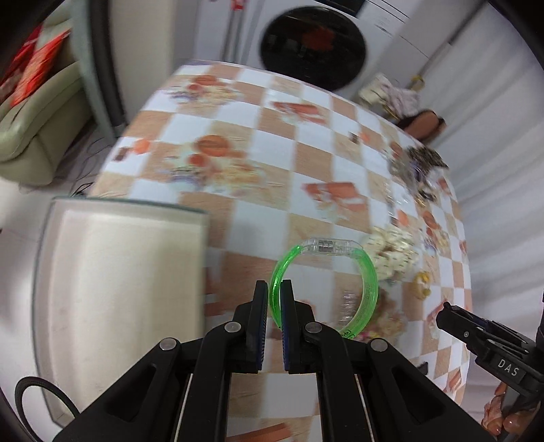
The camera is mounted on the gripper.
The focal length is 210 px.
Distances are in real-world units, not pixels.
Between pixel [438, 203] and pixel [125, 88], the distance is 48.0 inches.
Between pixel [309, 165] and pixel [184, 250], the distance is 8.4 inches.
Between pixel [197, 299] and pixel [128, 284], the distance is 3.1 inches.
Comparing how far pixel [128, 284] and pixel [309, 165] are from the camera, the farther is pixel [309, 165].
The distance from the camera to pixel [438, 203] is 15.6 inches.
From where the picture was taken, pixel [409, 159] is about 15.9 inches away.
